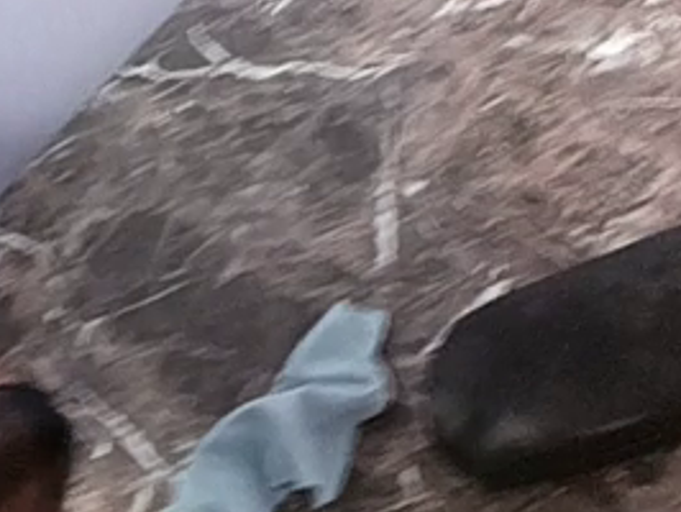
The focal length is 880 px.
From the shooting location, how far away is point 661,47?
0.363 meters

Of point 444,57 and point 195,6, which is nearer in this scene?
point 444,57

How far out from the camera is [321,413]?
322 millimetres

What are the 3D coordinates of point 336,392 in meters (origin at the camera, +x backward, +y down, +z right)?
(-0.326, 0.051, -0.001)

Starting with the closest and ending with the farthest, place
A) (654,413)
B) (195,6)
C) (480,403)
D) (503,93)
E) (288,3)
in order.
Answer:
(654,413) < (480,403) < (503,93) < (288,3) < (195,6)

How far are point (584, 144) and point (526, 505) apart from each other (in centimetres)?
15.4

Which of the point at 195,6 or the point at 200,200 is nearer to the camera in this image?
the point at 200,200

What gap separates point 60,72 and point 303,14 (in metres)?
0.237

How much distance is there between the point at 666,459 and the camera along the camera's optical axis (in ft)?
0.852

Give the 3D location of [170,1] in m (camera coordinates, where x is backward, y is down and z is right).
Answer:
(-0.709, -0.215, -0.140)

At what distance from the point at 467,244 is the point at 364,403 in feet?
0.261

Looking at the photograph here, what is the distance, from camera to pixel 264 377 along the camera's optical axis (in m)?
0.373

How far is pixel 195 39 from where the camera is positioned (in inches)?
24.11

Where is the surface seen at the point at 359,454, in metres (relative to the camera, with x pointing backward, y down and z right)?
(-0.323, 0.073, 0.008)

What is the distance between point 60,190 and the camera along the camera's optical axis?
58.1 cm

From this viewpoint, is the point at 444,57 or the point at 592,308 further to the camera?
the point at 444,57

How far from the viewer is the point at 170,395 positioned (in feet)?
1.302

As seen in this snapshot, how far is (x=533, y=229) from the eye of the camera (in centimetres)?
34.5

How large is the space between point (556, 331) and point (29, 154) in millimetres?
530

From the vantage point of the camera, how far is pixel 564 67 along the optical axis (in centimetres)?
38.9

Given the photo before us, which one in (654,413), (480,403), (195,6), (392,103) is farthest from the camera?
(195,6)

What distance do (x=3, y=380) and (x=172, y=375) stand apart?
0.291m

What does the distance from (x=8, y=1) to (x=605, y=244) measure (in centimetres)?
50.8
